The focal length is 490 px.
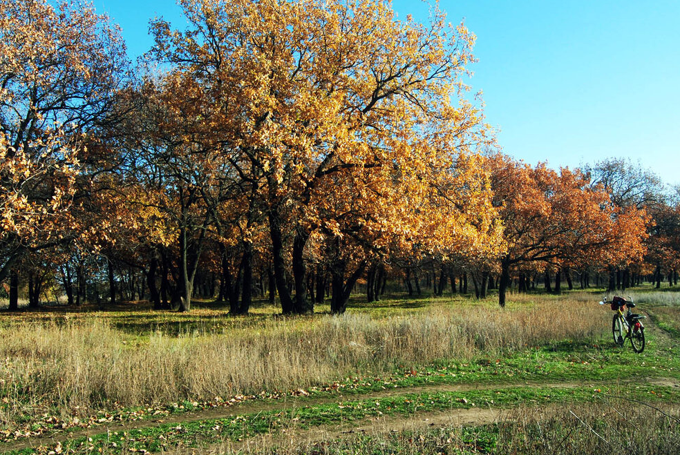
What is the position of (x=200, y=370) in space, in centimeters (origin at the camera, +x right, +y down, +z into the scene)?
(-261, 267, 909)

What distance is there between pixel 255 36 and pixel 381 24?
4.75 metres

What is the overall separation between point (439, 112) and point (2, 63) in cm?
1504

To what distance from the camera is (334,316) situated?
15.6 meters

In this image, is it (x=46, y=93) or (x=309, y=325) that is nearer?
(x=309, y=325)

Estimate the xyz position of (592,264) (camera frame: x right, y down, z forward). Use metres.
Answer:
(17.84, 2.62, 35.16)

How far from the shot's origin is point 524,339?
13.7 metres

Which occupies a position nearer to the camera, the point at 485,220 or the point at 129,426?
the point at 129,426

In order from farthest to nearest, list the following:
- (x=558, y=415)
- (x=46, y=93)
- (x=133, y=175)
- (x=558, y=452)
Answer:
(x=133, y=175)
(x=46, y=93)
(x=558, y=415)
(x=558, y=452)

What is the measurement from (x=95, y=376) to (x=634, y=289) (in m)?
58.3

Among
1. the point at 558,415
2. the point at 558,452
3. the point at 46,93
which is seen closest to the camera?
the point at 558,452

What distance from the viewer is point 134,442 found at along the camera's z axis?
249 inches

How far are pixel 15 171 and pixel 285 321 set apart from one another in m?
8.71

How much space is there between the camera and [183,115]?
18.7 metres

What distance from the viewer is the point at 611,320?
1766 centimetres

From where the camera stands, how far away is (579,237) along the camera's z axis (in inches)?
1344

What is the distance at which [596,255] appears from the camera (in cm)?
3372

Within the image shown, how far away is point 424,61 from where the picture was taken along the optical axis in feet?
61.5

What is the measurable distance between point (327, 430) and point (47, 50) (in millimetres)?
16688

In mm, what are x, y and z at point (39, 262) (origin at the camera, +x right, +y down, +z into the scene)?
(-14891, 1708, 23694)

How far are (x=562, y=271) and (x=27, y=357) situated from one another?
60972mm

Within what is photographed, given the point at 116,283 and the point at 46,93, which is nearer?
the point at 46,93

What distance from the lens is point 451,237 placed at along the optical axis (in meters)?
17.9
